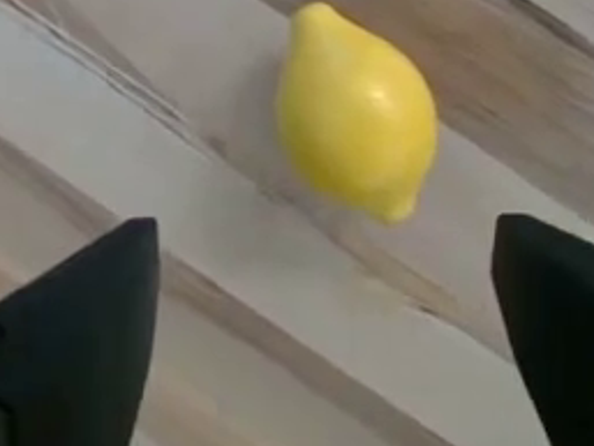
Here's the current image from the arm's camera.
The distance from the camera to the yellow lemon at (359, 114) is 20.0 centimeters.
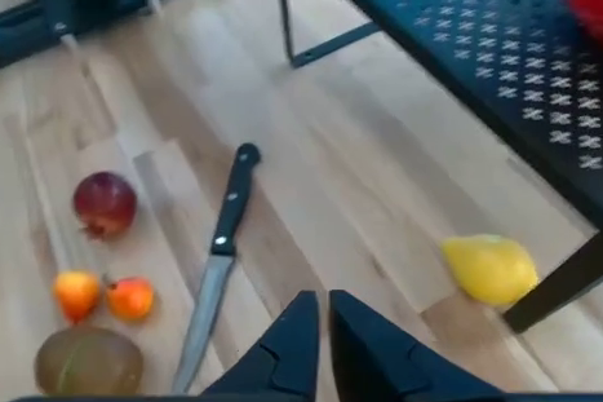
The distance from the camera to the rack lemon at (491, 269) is 26.3 centimeters.
